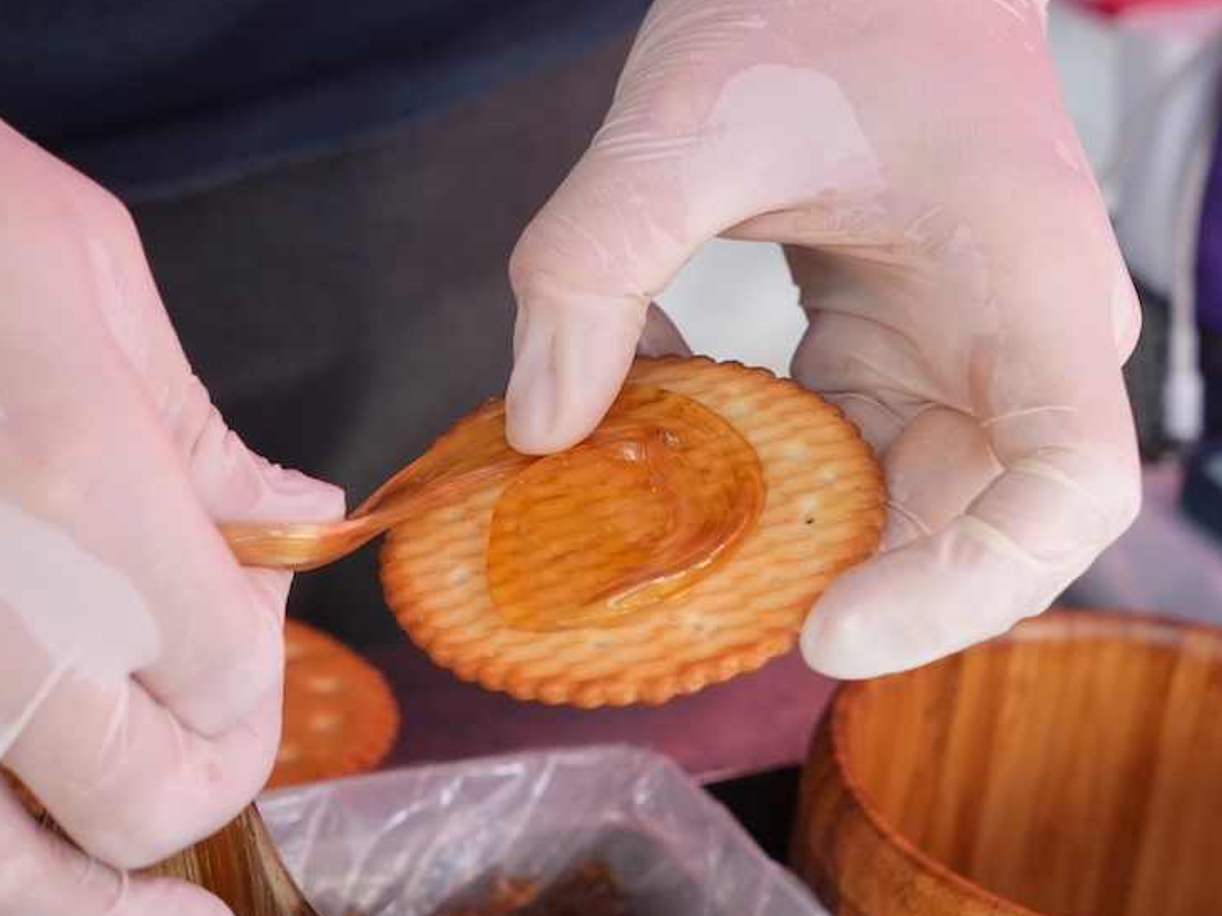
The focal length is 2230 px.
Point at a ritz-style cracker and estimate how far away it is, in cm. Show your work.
Location: (687, 622)
Edge pixels: (422, 647), (878, 477)
Apparent size = √((878 - 422)² + (647 - 477)²) = 487 px
Physical size ≈ 6.6 cm
Distance = focal length × physical size / apparent size = 2230 × 6.6 / 487 = 30.2 cm
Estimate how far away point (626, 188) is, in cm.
31.0
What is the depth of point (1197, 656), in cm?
32.4
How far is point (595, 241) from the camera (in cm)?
30.8
